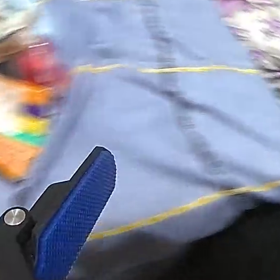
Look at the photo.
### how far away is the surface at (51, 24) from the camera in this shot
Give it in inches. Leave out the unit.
13.7

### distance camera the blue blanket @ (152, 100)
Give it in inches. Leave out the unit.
11.3

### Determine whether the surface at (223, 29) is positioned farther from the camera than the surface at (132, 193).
yep

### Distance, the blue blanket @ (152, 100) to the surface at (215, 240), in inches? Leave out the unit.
5.2

